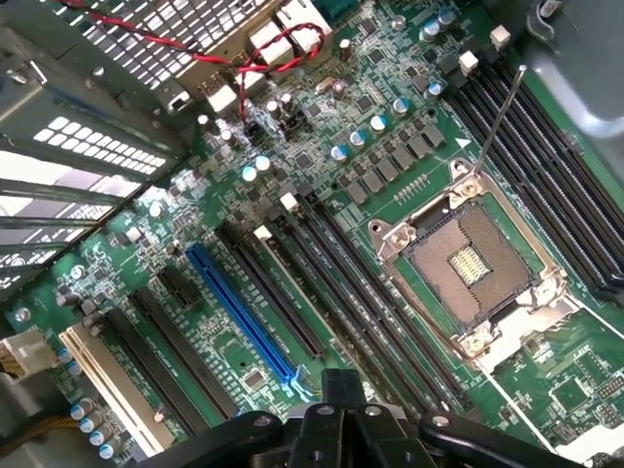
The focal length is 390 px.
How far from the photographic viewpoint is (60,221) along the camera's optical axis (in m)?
0.186

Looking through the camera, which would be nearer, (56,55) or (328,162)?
(56,55)

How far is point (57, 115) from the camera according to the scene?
121 millimetres

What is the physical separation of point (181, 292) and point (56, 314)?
8.1cm

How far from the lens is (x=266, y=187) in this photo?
0.709 ft

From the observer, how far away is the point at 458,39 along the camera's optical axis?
0.209m

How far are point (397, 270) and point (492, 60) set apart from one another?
117 millimetres

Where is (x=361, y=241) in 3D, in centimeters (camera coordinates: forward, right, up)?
(21.5, 2.8, -0.2)

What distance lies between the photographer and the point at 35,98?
110 millimetres

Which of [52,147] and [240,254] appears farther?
[240,254]

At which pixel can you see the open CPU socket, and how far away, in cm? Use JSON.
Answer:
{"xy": [468, 263], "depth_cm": 21.2}

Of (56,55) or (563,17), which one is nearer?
(56,55)

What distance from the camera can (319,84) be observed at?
0.690ft

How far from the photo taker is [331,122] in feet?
0.701

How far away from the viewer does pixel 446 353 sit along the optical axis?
21.5 cm

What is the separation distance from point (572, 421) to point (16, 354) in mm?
303

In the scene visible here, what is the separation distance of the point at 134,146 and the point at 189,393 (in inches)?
5.49

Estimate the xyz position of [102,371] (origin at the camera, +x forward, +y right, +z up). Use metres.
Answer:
(0.206, -0.113, -0.072)
